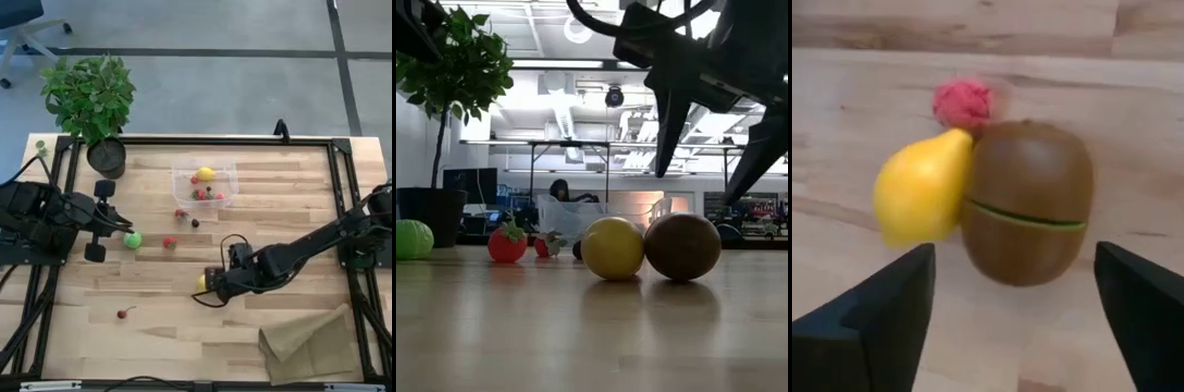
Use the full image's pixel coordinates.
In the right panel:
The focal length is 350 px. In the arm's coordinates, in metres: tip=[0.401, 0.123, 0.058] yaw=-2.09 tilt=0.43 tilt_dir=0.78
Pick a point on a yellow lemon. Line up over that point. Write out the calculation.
Yellow lemon: pixel (921, 187)
Going straight down, the gripper lands at: (1035, 238)
Offset right in the image ≈ -0.052 m
Offset up in the image ≈ 0.012 m
Image right, in the arm's axes = (cos(yaw), sin(yaw)) = (cos(-2.09), sin(-2.09)) = (-0.496, -0.868)
Image up, in the arm's axes = (-sin(yaw), cos(yaw)) = (0.868, -0.496)
Move = offset right · image right + offset up · image up = -0.052 · (-0.496, -0.868) + 0.012 · (0.868, -0.496) = (0.036, 0.039) m
New position = tip + move = (0.401, 0.123) + (0.036, 0.039) = (0.437, 0.162) m
Length of the move = √(0.036² + 0.039²) = 0.053 m
Already lined up (within 0.02 m)? 0.053 ≥ 0.02, so no
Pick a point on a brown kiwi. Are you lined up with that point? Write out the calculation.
Brown kiwi: pixel (1025, 202)
Going straight down, the gripper lands at: (1035, 238)
Offset right in the image ≈ -0.004 m
Offset up in the image ≈ 0.013 m
Image right, in the arm's axes = (cos(yaw), sin(yaw)) = (cos(-2.09), sin(-2.09)) = (-0.496, -0.868)
Image up, in the arm's axes = (-sin(yaw), cos(yaw)) = (0.868, -0.496)
Move = offset right · image right + offset up · image up = -0.004 · (-0.496, -0.868) + 0.013 · (0.868, -0.496) = (0.013, -0.003) m
New position = tip + move = (0.401, 0.123) + (0.013, -0.003) = (0.414, 0.120) m
Length of the move = √(0.013² + (-0.003)²) = 0.013 m
Lined up (within 0.02 m)? 0.013 < 0.02, so yes
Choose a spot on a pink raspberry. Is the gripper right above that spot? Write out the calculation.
Pink raspberry: pixel (962, 103)
Going straight down, the gripper lands at: (1035, 238)
Offset right in the image ≈ -0.040 m
Offset up in the image ≈ 0.046 m
Image right, in the arm's axes = (cos(yaw), sin(yaw)) = (cos(-2.09), sin(-2.09)) = (-0.496, -0.868)
Image up, in the arm's axes = (-sin(yaw), cos(yaw)) = (0.868, -0.496)
Move = offset right · image right + offset up · image up = -0.040 · (-0.496, -0.868) + 0.046 · (0.868, -0.496) = (0.060, 0.012) m
New position = tip + move = (0.401, 0.123) + (0.060, 0.012) = (0.461, 0.135) m
Length of the move = √(0.060² + 0.012²) = 0.061 m
Lined up (within 0.02 m)? 0.061 ≥ 0.02, so no
